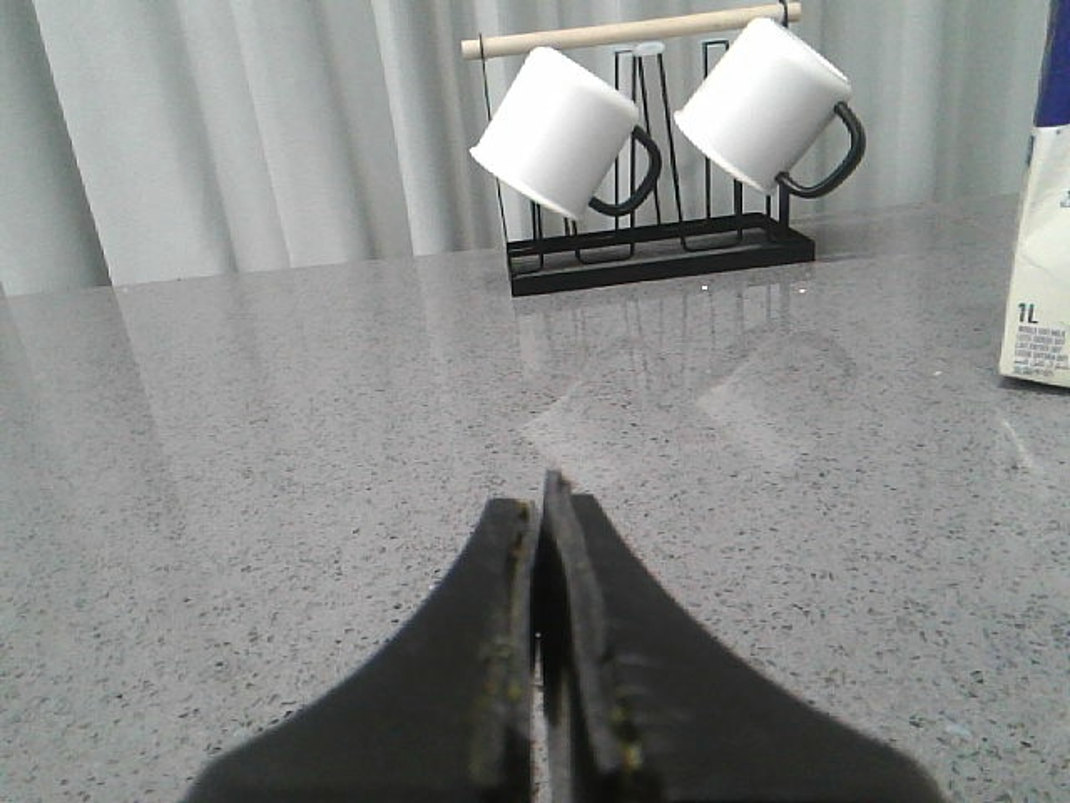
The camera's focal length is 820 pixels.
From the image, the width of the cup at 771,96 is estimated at twelve centimetres.
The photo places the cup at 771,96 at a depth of fifty-four centimetres.
